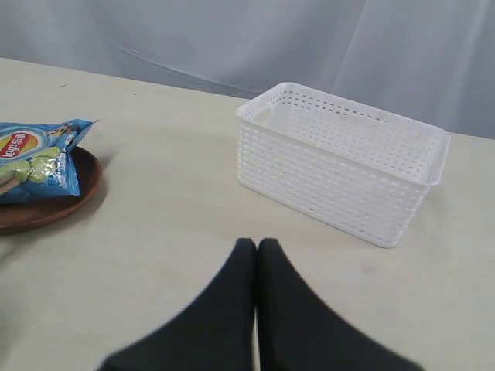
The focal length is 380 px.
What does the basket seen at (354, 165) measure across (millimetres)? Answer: 192 millimetres
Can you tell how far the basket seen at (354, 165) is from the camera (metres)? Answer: 0.360 metres
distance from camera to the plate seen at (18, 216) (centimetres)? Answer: 37.1 centimetres
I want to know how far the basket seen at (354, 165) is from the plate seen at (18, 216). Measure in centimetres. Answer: 32.6 centimetres
